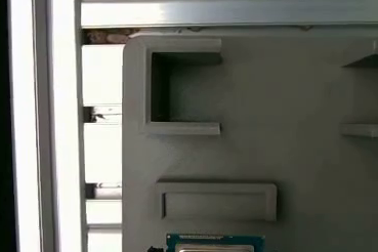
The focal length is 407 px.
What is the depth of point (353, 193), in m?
0.20
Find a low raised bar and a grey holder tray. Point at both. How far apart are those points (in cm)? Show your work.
Low raised bar: at (218, 200), depth ≈ 19.5 cm
Grey holder tray: at (323, 193), depth ≈ 20.2 cm
Offset across the image ≈ 5.2 cm
Depth offset = 20.2 - 19.5 = 0.7 cm
Distance = √(offset across the image² + depth offset²) = √(5.2² + 0.7²) = 5.2 cm
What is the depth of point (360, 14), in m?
0.20
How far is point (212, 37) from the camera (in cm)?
20.2
